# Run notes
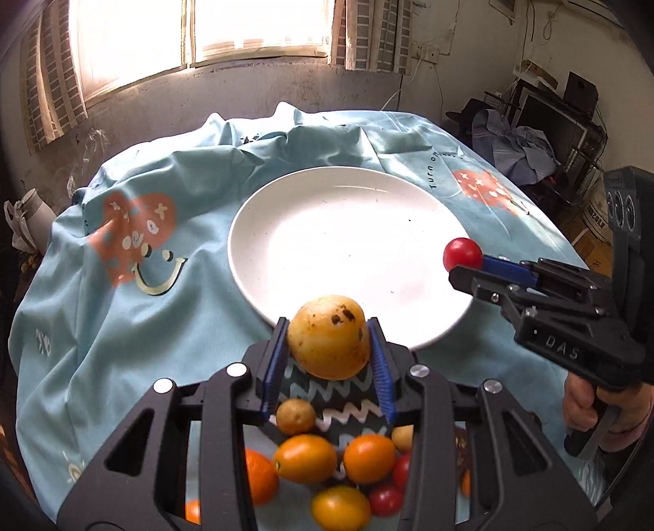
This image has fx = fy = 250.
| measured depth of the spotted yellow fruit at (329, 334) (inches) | 4 |
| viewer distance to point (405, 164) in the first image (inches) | 15 |
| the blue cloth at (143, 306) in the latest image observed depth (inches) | 8 |
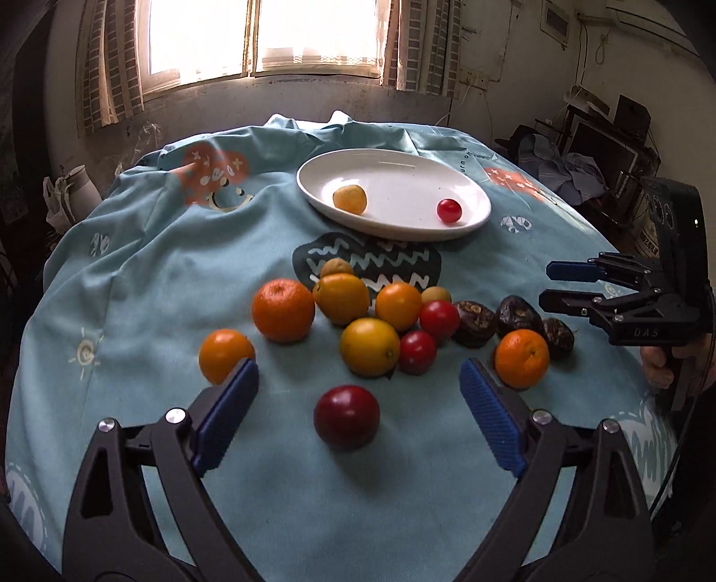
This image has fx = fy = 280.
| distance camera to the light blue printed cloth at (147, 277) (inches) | 8 |
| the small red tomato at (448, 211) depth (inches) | 12 |
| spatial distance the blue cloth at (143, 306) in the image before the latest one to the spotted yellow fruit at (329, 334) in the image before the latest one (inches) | 8 |
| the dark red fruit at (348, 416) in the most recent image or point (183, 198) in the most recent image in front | dark red fruit at (348, 416) in the most recent image |
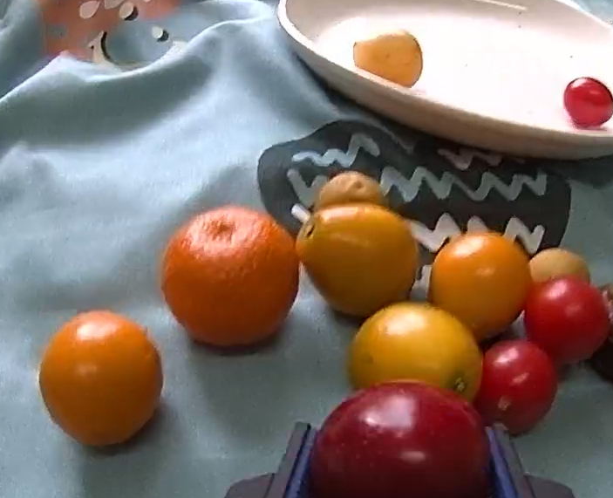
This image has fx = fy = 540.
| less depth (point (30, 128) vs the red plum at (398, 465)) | red plum at (398, 465) |
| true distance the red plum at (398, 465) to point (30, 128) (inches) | 10 |
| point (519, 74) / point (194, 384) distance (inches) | 11 |
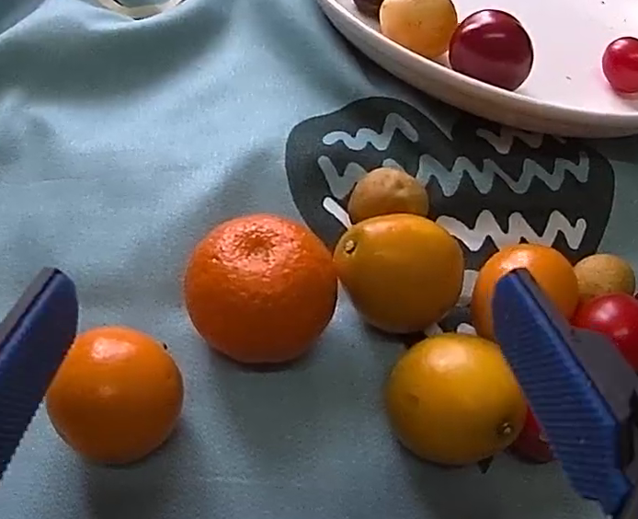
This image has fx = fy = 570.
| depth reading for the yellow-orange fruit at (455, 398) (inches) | 6 |
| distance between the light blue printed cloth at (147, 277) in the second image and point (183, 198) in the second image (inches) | 6 |
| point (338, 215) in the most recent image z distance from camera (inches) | 8 |
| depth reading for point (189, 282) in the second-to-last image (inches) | 6 |
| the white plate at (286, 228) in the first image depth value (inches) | 11 |
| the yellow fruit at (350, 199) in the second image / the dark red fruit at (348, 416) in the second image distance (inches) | 9 |
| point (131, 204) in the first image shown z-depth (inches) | 9 |
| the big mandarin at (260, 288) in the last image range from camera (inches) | 6 |
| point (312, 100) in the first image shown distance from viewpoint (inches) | 36 |
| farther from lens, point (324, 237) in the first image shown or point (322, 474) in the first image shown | point (324, 237) in the first image shown |
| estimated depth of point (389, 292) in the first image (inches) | 9 |
